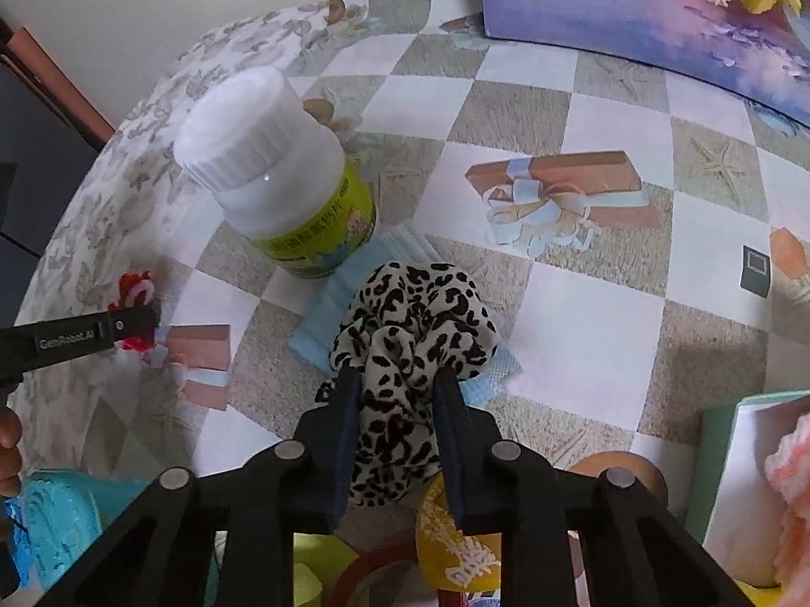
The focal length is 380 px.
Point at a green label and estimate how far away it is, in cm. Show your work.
Pixel: (321, 244)
Edge pixels: (281, 266), (368, 190)
Span in the image = √((368 - 281)² + (266 - 190)²) = 116 px
Physical span ≈ 5.3 cm
Distance from the camera = focal length · physical span / span in the image = 380 · 5.3 / 116 = 17.4 cm
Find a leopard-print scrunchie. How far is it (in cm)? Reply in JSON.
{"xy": [414, 320], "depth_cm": 13.6}
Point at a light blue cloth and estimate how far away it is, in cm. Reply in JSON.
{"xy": [400, 244], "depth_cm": 17.2}
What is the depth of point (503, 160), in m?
0.197
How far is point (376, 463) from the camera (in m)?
0.118
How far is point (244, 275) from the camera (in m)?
0.218
